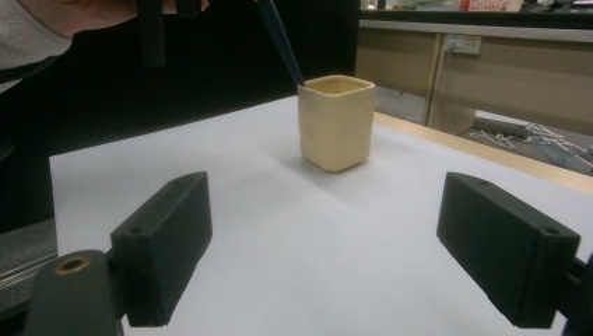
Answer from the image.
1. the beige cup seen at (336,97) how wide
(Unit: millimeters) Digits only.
94
